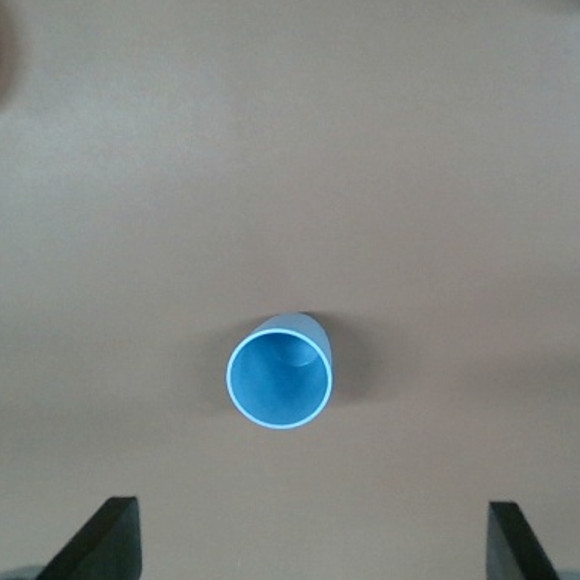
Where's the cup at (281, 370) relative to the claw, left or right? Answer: For the cup at (281, 370), it's left.
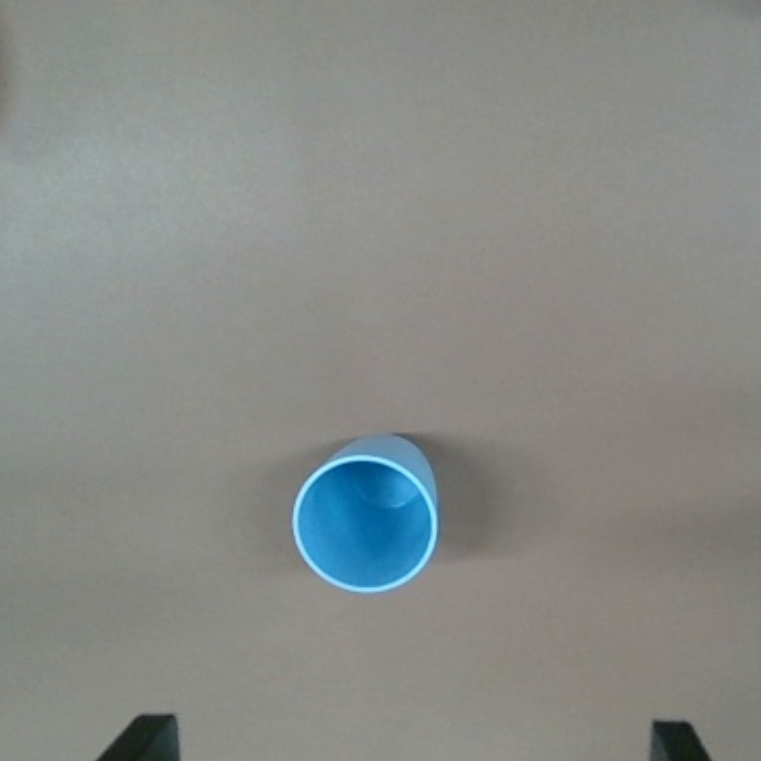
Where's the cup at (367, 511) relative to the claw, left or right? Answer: For the cup at (367, 511), it's left.
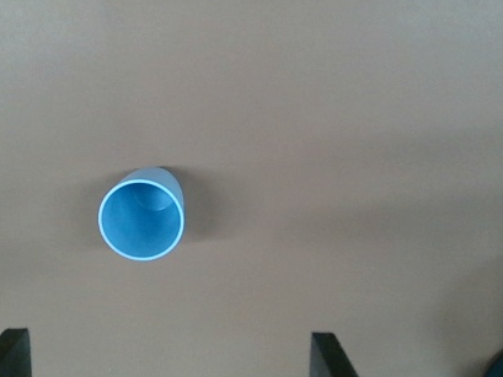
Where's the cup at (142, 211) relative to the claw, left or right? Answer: For the cup at (142, 211), it's left.
